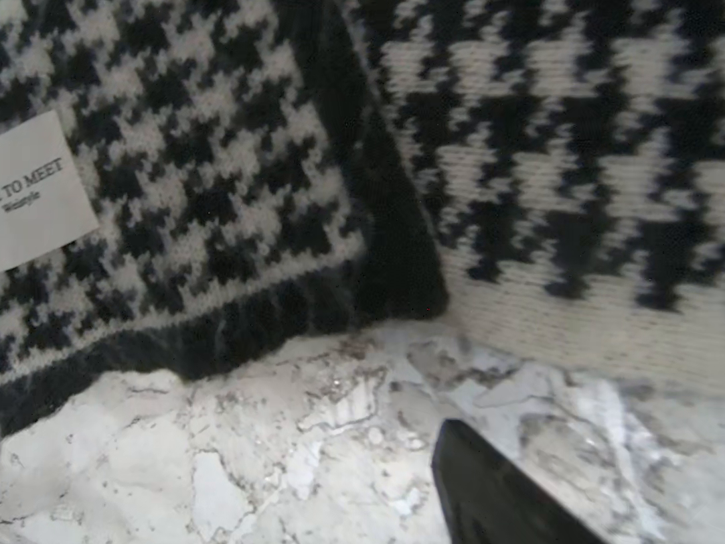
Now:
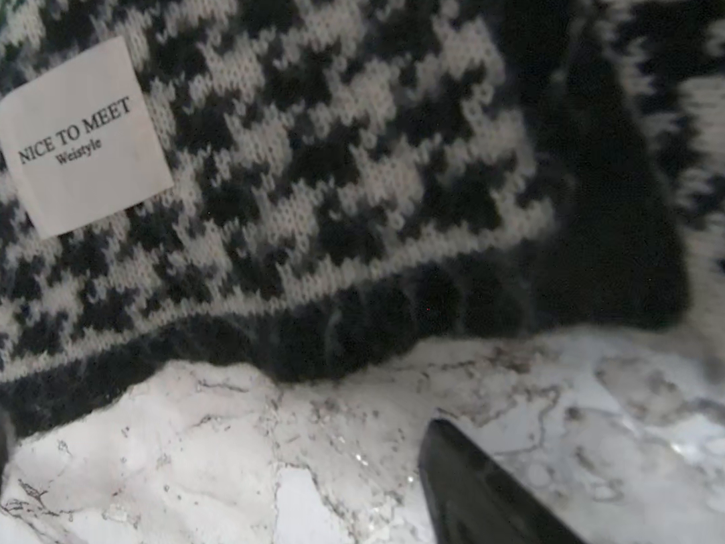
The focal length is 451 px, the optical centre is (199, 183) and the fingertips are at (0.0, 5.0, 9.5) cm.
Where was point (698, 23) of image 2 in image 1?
[443, 109]
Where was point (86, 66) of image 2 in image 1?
[26, 133]
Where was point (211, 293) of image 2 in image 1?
[133, 312]
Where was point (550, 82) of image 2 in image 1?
[353, 149]
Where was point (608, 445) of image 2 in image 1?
[418, 408]
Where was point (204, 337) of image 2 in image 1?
[130, 349]
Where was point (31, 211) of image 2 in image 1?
out of view
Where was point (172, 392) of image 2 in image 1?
[108, 400]
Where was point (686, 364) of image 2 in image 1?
[451, 342]
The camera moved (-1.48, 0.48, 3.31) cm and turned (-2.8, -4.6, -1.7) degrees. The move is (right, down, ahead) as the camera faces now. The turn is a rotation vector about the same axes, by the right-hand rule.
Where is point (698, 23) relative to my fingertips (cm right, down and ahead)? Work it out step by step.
Same point in image 1: (443, 109)
Lens distortion: small
Without the rotation = (443, 109) rotated by (2.8, 4.6, 1.7) degrees = (497, 90)
Disparity in x = 497 − 698 = -201 px
Pixels from centre = 497 − 199 = 298 px
Depth = (focal length × move right − pixels from centre × move ahead) / disparity = (451 × (-1.48) − 298 × 3.31) / (-201) = (-667.48 − 986.38) / (-201) = -1653.86 / (-201) = 8.2 cm
Right of the camera = (x − centre x) × depth / focal length = (698 − 199) × 8.2 / 451 = 9.1 cm
Down from the camera = (y − centre y) × depth / focal length = (23 − 183) × 8.2 / 451 = -2.9 cm
From the fingertips = (right, down, depth) − fingertips = (9.1, -2.9, 8.2) − (0.0, 5.0, 9.5) = (9.1, -7.9, -1.3) cm
Is that point where the fingertips would close? no
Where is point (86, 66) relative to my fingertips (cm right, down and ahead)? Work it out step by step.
Same point in image 1: (26, 133)
Lens distortion: small, but non-square pixels can throw off triangulation
Estimated depth ≈ 12.2 cm
Right of the camera ≈ -3.1 cm
Down from the camera ≈ -3.0 cm
From the fingertips = (right, down, depth) − fingertips = (-3.1, -3.0, 12.2) − (0.0, 5.0, 9.5) = (-3.1, -8.0, 2.7) cm
Is that point where the fingertips would close? no
